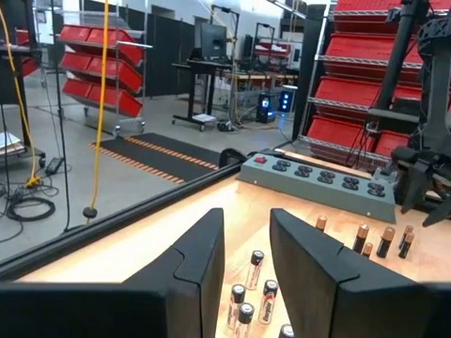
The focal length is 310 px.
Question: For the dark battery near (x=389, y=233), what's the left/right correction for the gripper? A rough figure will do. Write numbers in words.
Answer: Twenty-five centimetres right.

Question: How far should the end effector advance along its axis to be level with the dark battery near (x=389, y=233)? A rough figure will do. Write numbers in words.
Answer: Thirty-one centimetres.

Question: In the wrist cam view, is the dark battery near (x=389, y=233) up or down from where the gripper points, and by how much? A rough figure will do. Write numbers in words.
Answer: Nineteen centimetres down.

